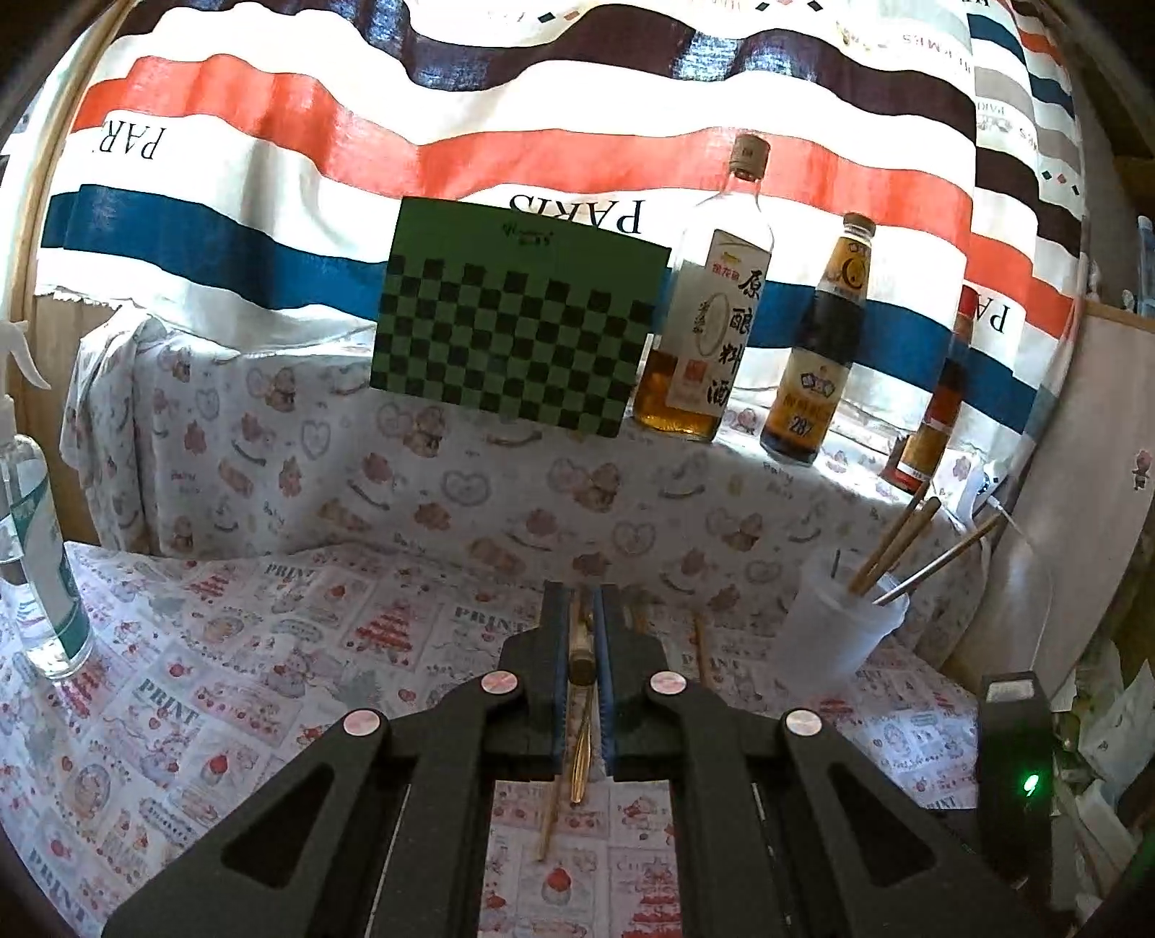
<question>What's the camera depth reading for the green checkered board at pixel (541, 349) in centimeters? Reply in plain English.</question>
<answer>The camera sees the green checkered board at pixel (541, 349) at a depth of 26.9 cm.</answer>
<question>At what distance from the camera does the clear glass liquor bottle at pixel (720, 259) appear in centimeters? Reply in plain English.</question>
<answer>The estimated depth of the clear glass liquor bottle at pixel (720, 259) from the camera is 27.6 cm.</answer>
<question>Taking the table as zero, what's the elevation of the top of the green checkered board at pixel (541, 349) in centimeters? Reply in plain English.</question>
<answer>The top of the green checkered board at pixel (541, 349) is 22.8 cm above the table.</answer>
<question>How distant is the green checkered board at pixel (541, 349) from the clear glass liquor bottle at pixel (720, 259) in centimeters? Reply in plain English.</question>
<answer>The actual distance between the clear glass liquor bottle at pixel (720, 259) and the green checkered board at pixel (541, 349) is close to 14.6 cm.</answer>
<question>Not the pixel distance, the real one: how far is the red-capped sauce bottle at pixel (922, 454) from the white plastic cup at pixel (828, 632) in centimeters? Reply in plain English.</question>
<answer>The distance from the red-capped sauce bottle at pixel (922, 454) to the white plastic cup at pixel (828, 632) is 26.4 cm.</answer>
